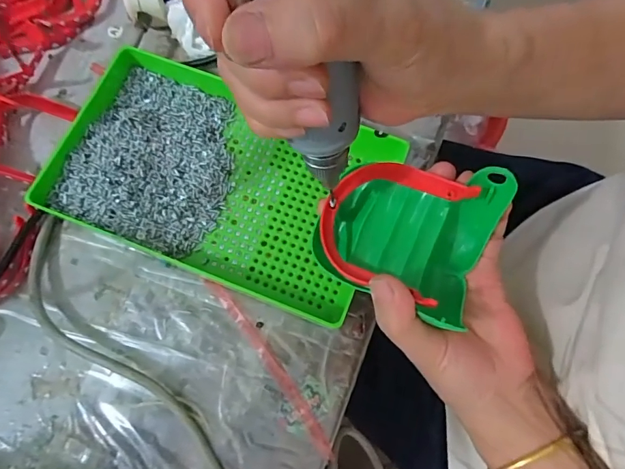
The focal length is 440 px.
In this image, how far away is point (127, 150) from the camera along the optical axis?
33.3 centimetres

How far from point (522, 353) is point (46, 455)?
1.024 feet

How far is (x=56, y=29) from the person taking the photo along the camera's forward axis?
0.39m

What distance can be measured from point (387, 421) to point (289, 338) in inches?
7.10

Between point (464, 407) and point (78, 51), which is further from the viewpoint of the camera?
point (78, 51)

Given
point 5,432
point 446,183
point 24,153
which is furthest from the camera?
point 24,153

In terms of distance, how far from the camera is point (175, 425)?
29.6cm

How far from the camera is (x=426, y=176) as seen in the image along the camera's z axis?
25.1cm

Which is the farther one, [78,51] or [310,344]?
[78,51]

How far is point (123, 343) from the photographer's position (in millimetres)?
314

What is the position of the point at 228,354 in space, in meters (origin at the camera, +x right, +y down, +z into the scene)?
(-0.060, 0.085, 0.311)

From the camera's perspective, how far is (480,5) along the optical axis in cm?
40.2

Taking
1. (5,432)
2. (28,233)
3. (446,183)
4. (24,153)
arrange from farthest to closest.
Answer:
(24,153)
(28,233)
(5,432)
(446,183)

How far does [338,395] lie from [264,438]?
58 millimetres

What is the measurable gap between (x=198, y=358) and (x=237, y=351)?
0.03m

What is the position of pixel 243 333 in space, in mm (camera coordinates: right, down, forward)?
(-50, 72, 316)

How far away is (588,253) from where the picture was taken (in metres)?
0.29

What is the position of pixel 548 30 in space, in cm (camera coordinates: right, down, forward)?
(10.3, -9.0, 19.1)

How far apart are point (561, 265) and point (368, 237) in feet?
0.48

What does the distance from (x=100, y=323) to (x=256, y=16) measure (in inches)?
10.76

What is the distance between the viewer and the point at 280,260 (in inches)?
12.64

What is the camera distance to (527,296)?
31.3 cm
